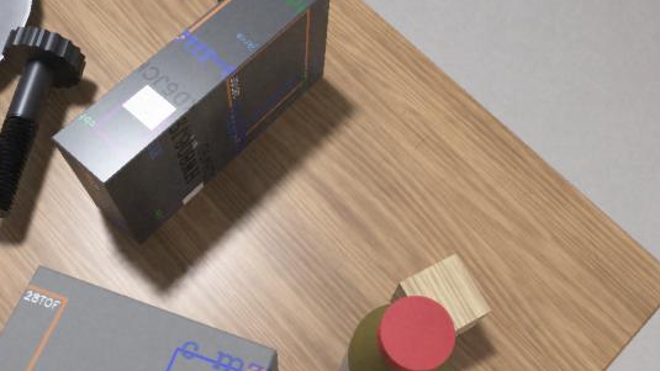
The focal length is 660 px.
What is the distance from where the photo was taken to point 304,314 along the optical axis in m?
0.396

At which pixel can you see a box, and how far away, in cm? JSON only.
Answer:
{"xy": [200, 99], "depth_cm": 35.3}

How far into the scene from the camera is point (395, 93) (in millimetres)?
468

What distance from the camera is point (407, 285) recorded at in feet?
1.208

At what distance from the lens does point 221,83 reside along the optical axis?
0.359 metres

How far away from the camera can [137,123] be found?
0.344m

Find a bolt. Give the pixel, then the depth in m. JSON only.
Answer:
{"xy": [26, 109], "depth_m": 0.408}

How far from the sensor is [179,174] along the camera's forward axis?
1.274 feet

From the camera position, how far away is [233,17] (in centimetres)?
37.7

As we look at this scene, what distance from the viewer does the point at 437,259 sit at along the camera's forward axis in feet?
1.366
